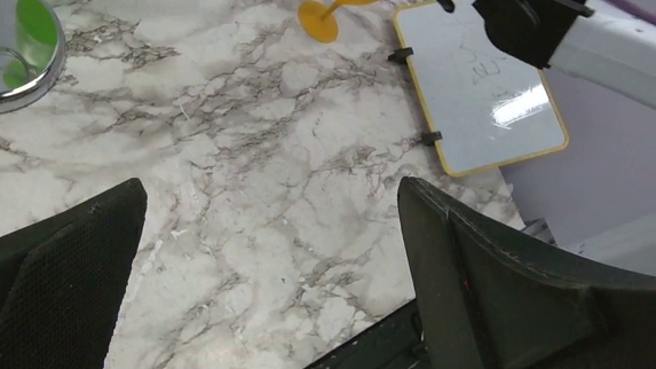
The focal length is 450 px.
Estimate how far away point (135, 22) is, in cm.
51.0
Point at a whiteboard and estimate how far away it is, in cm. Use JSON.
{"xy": [489, 102], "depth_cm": 71.9}
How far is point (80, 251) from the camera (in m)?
0.10
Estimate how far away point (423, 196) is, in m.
0.12
